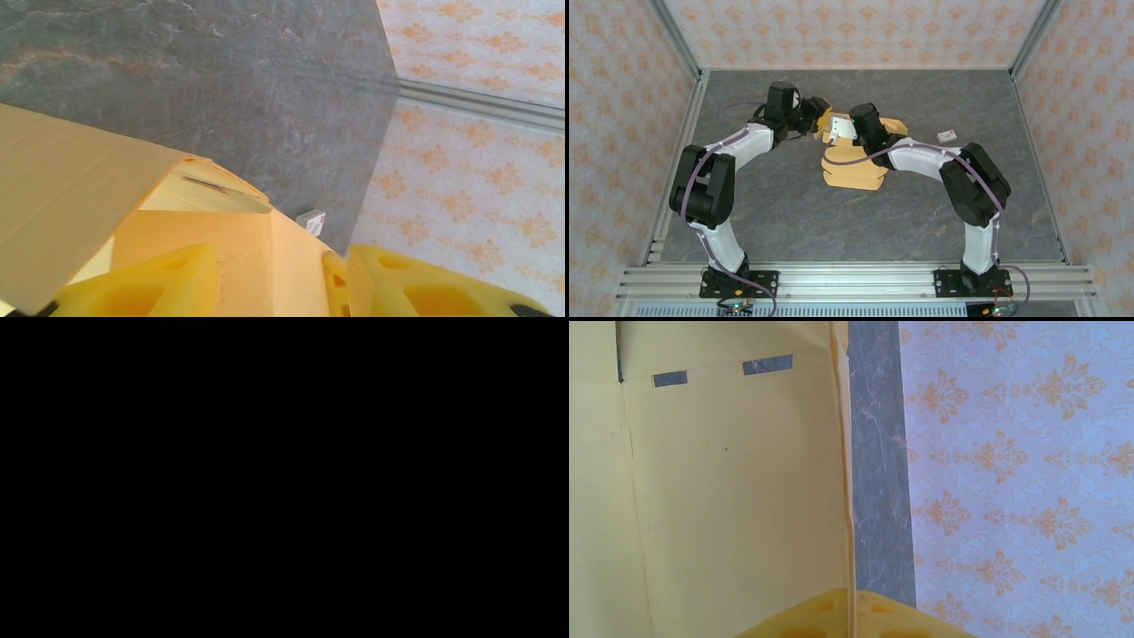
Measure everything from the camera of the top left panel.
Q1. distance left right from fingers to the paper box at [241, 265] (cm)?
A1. 1.1 cm left.

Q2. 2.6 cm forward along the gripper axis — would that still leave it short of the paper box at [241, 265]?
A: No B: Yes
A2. A

